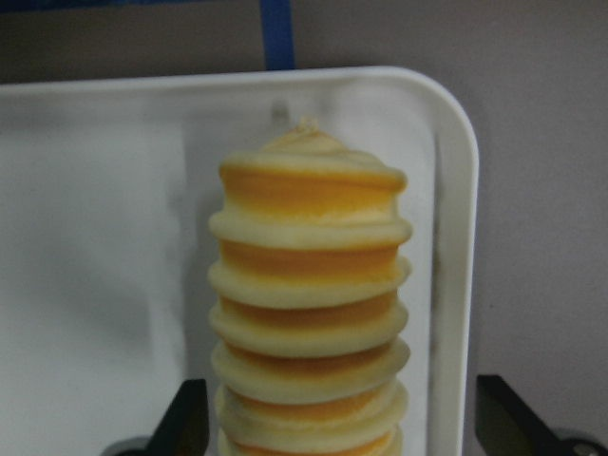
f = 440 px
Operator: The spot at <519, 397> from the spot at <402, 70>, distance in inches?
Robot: 4.2 inches
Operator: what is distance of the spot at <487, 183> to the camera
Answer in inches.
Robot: 6.6 inches
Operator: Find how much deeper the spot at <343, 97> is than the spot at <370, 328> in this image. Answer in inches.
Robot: 0.8 inches
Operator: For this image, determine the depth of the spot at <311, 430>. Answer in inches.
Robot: 5.4 inches
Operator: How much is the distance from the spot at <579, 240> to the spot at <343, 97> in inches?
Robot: 4.4 inches
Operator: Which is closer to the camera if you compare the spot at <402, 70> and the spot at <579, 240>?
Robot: the spot at <402, 70>
